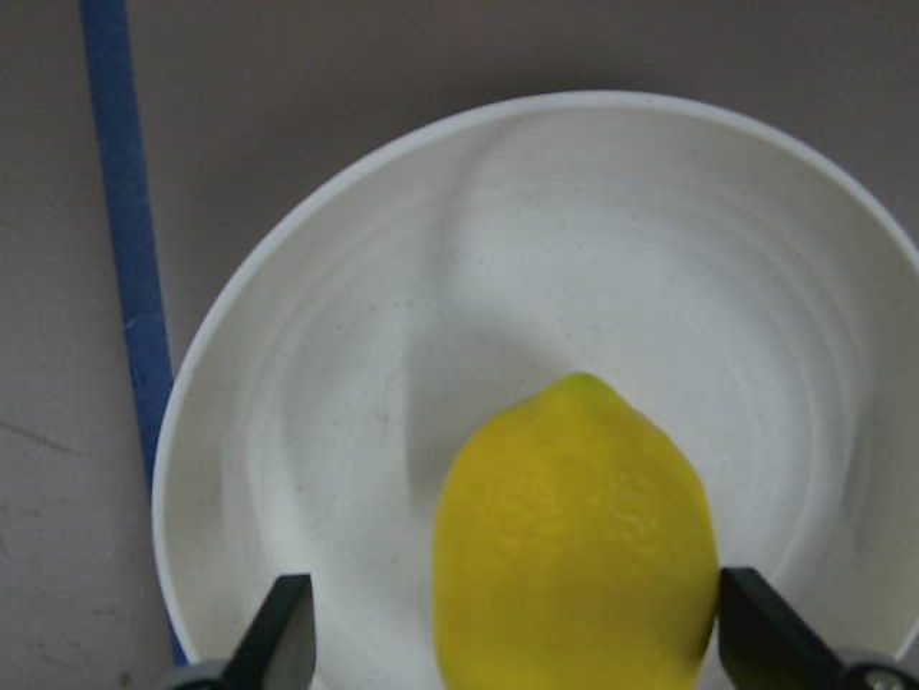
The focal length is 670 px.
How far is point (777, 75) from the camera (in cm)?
16.4
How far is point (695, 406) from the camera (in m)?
0.181
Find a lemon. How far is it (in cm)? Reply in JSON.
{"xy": [573, 531], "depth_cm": 12.3}
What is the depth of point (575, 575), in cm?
12.3
